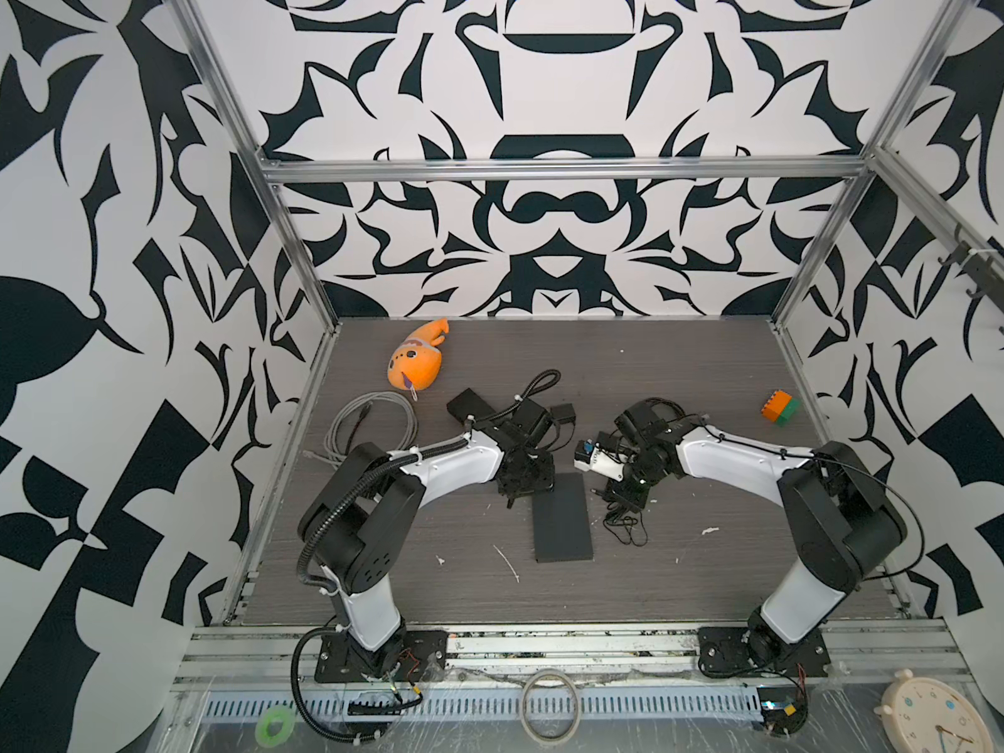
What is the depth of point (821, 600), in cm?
54.6
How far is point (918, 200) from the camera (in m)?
0.804
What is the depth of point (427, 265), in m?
1.161
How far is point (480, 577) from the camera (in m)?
0.831
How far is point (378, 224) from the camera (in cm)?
108.0
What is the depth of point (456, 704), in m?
0.713
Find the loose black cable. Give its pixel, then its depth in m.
(367, 405), 1.052 m
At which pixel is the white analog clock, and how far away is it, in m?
(922, 703), 0.693 m
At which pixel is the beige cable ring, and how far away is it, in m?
(541, 674), 0.716 m
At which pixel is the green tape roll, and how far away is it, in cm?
(280, 719), 69.6 cm
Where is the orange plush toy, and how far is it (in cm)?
(415, 367), 103.5 cm
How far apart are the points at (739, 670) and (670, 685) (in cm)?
11.1
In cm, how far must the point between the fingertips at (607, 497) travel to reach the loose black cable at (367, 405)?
55.3
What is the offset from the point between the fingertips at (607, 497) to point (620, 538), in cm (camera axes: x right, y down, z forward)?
1.8, 6.1, -4.9
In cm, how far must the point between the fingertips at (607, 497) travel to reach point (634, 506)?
10.9
